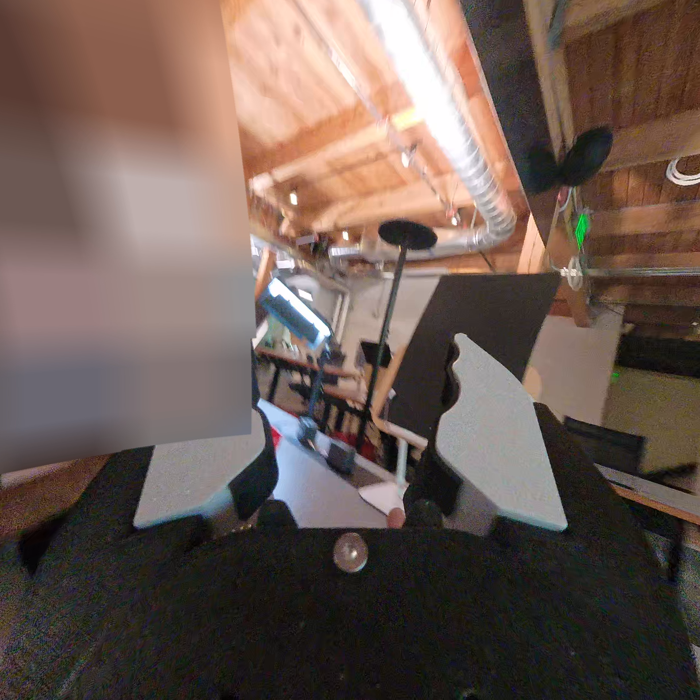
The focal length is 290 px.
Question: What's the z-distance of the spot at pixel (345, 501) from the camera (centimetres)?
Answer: About 61.3 centimetres.

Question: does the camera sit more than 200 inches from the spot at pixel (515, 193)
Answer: No.

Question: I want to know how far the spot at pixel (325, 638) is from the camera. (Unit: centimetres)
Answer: About 4.1 centimetres.

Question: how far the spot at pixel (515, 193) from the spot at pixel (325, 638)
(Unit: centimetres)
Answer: About 387.5 centimetres.

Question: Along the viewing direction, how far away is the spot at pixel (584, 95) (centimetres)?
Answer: About 231.6 centimetres.

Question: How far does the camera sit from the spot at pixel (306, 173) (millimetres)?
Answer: About 4318 millimetres.

